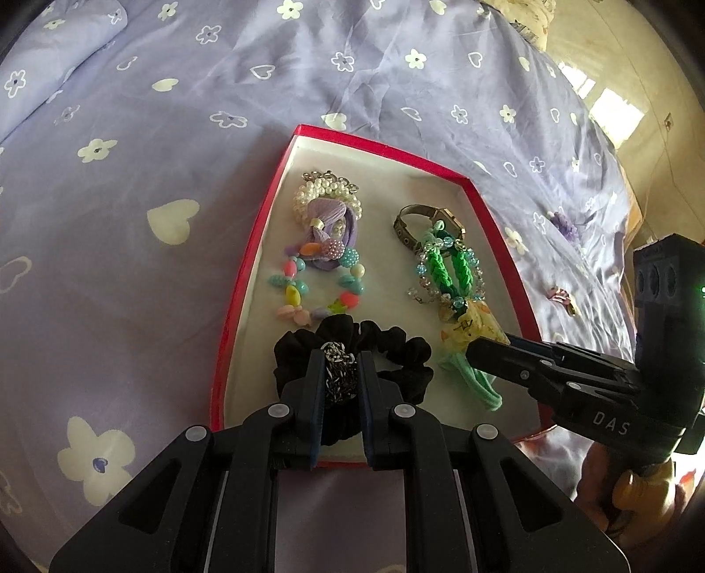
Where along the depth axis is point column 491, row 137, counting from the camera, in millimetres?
438 millimetres
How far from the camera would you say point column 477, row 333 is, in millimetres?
144 millimetres
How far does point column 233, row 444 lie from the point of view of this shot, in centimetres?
6.6 centimetres
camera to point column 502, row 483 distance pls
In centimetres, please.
4.5 centimetres
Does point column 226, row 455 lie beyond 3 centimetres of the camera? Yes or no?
yes
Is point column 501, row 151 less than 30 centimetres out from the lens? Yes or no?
no
